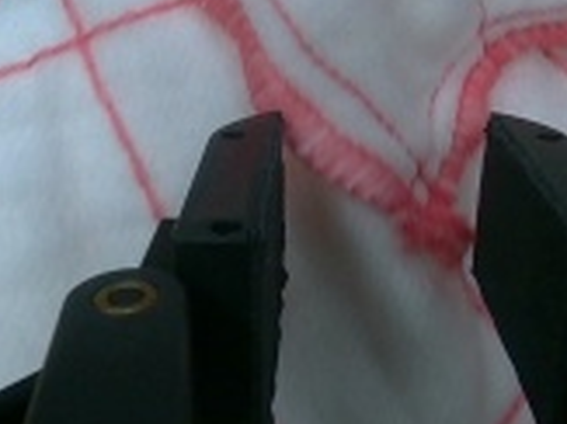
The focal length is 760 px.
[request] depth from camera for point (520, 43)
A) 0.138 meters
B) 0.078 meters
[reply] A) 0.138 meters
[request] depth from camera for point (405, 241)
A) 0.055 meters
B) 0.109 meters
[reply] B) 0.109 meters
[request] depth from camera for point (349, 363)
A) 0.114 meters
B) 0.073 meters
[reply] A) 0.114 meters
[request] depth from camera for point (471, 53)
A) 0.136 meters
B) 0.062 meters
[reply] A) 0.136 meters
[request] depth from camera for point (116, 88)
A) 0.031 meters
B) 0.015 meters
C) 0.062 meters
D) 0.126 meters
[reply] D) 0.126 meters
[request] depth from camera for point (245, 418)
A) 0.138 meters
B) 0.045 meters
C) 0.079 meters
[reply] C) 0.079 meters
